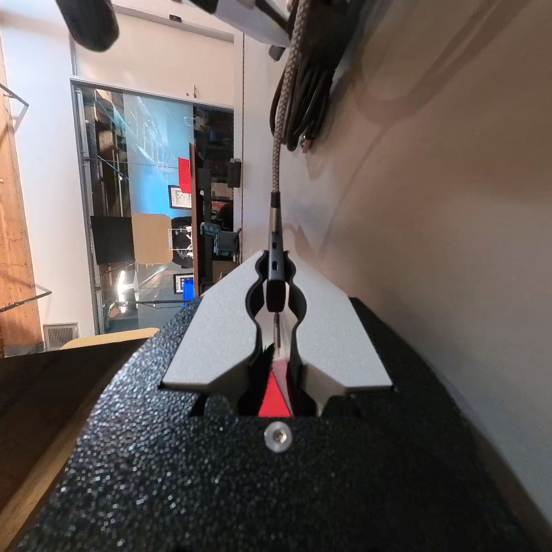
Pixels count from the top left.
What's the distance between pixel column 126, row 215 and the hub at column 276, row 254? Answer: 4.19 m.
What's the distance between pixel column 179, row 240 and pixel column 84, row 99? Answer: 2.90 m.
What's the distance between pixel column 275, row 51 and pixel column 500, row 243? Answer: 0.26 m.
